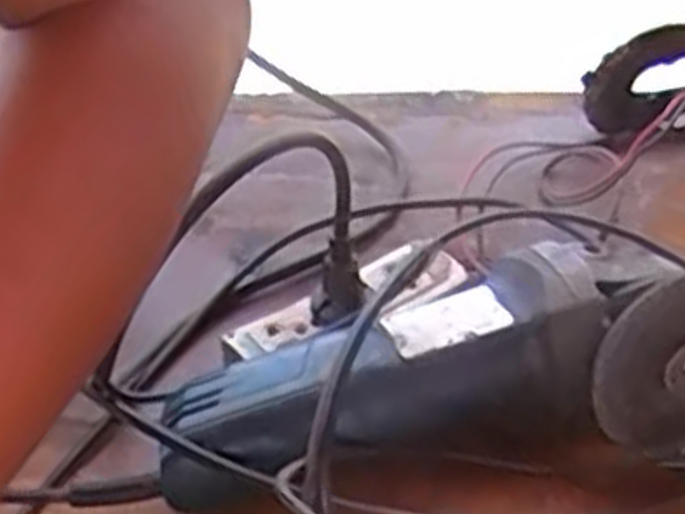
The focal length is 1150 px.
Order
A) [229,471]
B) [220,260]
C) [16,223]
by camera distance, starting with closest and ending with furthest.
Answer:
[16,223]
[229,471]
[220,260]

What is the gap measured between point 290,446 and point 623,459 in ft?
0.54

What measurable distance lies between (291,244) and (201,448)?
20.3 cm

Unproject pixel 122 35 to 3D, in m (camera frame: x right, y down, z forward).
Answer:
(-0.059, -0.060, 0.313)

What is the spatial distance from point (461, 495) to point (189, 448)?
0.413ft

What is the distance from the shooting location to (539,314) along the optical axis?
53.2 cm

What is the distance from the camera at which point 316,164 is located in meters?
0.73

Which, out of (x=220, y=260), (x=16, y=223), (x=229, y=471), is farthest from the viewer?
(x=220, y=260)

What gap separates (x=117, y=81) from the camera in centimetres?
30.8

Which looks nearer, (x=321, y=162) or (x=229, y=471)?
(x=229, y=471)

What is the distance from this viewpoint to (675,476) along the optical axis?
1.772 feet

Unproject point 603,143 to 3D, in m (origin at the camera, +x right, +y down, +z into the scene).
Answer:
(0.169, -0.073, 0.742)

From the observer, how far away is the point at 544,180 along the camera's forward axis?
2.416ft

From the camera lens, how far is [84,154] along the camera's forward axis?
0.30m

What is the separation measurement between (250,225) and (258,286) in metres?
0.07

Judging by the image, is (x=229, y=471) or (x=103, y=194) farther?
(x=229, y=471)

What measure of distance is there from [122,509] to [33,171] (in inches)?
10.94

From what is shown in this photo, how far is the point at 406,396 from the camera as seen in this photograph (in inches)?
20.99

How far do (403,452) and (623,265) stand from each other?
139mm

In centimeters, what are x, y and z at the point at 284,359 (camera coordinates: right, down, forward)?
(-2.7, 4.9, 54.7)

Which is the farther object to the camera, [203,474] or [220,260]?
[220,260]

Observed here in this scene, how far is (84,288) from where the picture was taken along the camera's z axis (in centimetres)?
28.5

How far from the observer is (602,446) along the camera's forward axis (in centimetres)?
55.5
